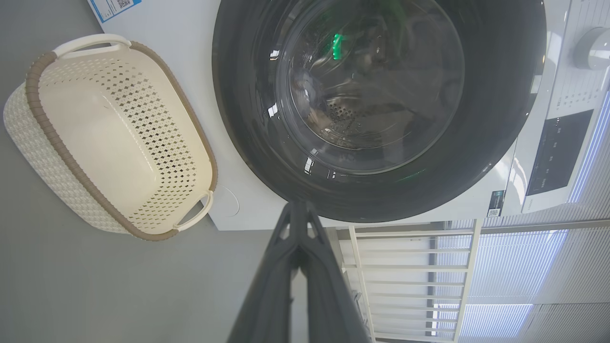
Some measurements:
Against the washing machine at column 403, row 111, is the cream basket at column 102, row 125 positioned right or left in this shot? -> left
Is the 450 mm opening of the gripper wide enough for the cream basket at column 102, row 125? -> yes
